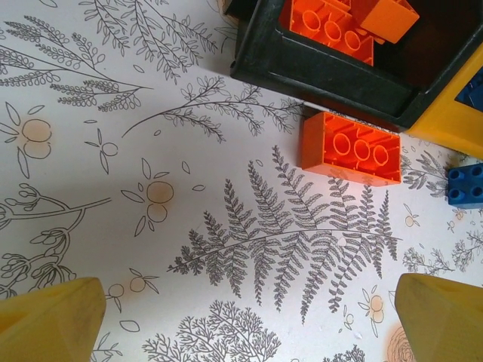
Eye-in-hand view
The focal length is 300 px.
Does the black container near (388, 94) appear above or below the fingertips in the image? In the image, the black container near (388, 94) is above the fingertips.
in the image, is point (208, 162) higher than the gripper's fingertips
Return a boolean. True.
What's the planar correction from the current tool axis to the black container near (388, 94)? Go 7.9 centimeters right and 4.4 centimeters up.
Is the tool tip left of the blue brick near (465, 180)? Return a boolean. True
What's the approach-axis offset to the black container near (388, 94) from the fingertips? The black container near (388, 94): 10.1 centimeters.
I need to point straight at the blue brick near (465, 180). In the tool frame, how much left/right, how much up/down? Go 17.5 centimeters right and 2.9 centimeters down.
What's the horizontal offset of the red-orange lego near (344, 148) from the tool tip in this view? 5.7 centimeters right, more or less.
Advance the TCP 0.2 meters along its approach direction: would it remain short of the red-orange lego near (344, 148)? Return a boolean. False
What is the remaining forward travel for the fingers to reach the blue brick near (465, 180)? 14.1 centimeters in the pointing direction.
